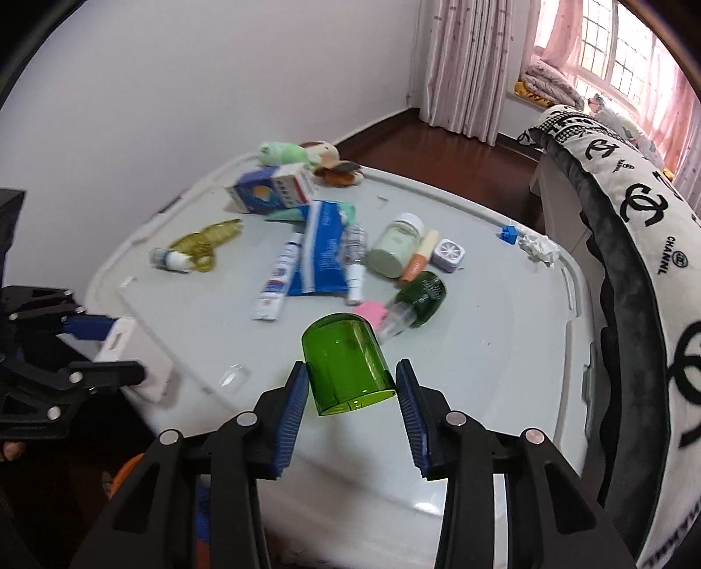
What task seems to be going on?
A gripper seems to be picking up or moving a small item over a table of assorted toiletries.
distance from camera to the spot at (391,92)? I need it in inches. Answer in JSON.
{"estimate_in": 50.1}
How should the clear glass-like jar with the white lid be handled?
Grip it gently around its sides and keep it upright, in case it is fragile or holds something.
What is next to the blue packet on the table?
A white tube lies next to the blue packet, on its left.
